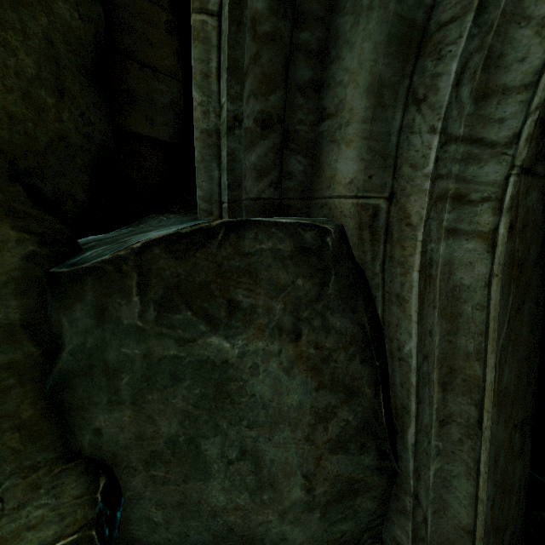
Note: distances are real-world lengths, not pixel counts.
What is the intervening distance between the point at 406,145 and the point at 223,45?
807 millimetres

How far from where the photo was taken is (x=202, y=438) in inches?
35.9

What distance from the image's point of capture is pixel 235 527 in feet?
3.24

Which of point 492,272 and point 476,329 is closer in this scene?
point 492,272

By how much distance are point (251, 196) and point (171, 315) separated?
1.74 feet

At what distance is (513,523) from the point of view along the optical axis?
108 centimetres

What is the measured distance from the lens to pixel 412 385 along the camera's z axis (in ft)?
3.40

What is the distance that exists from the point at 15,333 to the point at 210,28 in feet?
4.21

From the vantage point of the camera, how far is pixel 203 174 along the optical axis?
1271 mm

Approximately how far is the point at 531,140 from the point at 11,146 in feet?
5.34

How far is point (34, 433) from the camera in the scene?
2.70ft

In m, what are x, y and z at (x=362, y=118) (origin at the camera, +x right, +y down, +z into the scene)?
(0.31, -0.52, 0.93)

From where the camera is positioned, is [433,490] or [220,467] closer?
[220,467]

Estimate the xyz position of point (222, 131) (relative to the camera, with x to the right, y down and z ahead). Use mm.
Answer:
(-217, -615, 1189)

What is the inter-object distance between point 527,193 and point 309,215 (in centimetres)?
72

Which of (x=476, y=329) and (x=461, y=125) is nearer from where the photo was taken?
(x=461, y=125)

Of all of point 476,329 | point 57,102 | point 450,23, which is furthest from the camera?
point 57,102

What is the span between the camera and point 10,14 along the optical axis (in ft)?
2.96

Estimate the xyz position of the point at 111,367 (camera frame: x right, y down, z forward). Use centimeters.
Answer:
(-50, 30, 85)

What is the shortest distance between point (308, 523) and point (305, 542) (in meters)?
0.11

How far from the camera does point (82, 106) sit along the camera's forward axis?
3.64ft

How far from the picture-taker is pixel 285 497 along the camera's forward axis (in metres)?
0.99

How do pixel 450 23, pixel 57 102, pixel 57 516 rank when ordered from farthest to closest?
pixel 57 102 > pixel 450 23 > pixel 57 516
